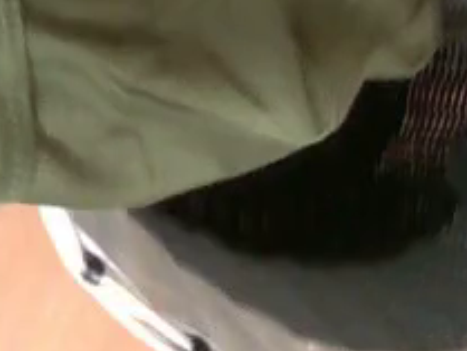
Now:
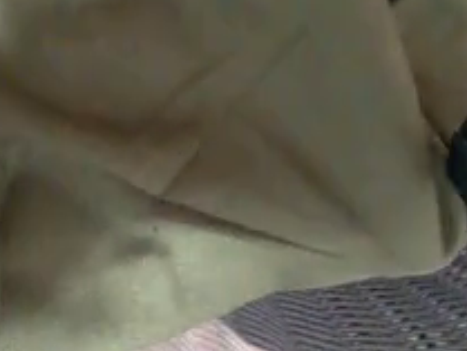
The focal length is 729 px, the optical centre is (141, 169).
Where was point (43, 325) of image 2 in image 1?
[73, 197]
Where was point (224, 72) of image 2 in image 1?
[190, 17]
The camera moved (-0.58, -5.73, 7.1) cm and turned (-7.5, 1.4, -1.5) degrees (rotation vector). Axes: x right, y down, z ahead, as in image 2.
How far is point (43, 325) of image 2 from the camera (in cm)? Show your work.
In image 1: (73, 197)
Lens distortion: small
Without the rotation = (73, 197) rotated by (7.5, -1.4, 1.5) degrees = (55, 99)
Disparity in y = 99 - 325 = -226 px
Pixels from centre = 99 - 169 = -70 px
Depth = (focal length * move down - pixels from centre * move ahead) / disparity = (729 * (-5.73) - (-70) * 7.1) / (-226) = (-4177.17 - (-497)) / (-226) = -3680.17 / (-226) = 16.3 cm
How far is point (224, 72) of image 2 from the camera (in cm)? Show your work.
In image 1: (190, 17)
Lens distortion: small
Without the rotation = (190, 17) rotated by (7.5, -1.4, 1.5) degrees = (179, -84)
Disparity in y = -84 - 72 = -156 px
Pixels from centre = -84 - 169 = -253 px
Depth = (focal length * move down - pixels from centre * move ahead) / disparity = (729 * (-5.73) - (-253) * 7.1) / (-156) = (-4177.17 - (-1796.3)) / (-156) = -2380.87 / (-156) = 15.3 cm
